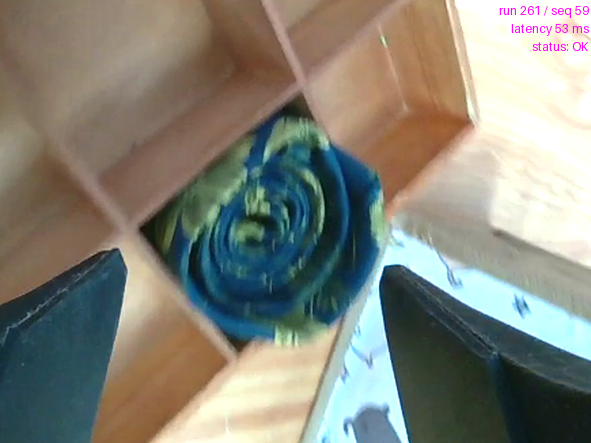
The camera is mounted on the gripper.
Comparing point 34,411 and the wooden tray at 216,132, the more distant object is the wooden tray at 216,132.
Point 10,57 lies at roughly 0.173 metres from the camera.
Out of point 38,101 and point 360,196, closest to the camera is point 38,101.
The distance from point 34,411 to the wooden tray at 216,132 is 0.122 metres.
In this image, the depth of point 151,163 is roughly 0.195 metres.
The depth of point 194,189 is 0.179 metres.
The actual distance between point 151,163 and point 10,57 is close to 0.061 metres.
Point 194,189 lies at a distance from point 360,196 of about 0.069 metres.
